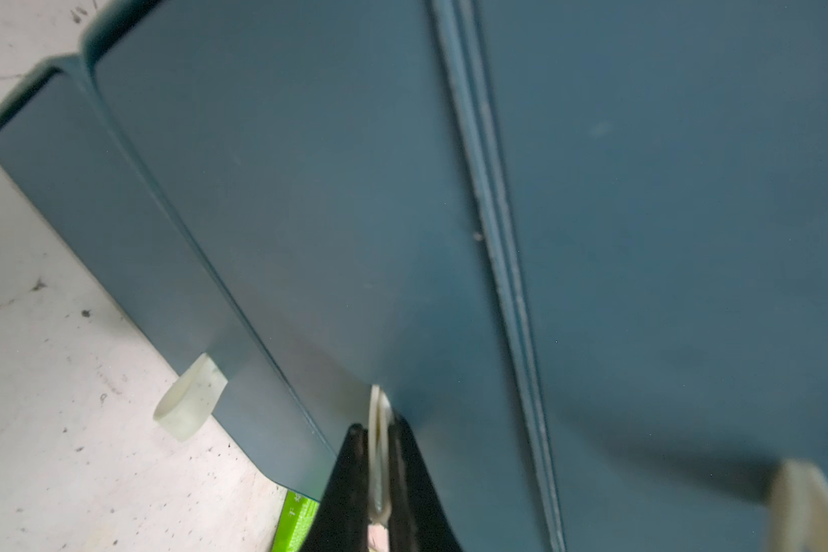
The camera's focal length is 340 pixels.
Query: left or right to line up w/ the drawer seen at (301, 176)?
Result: left
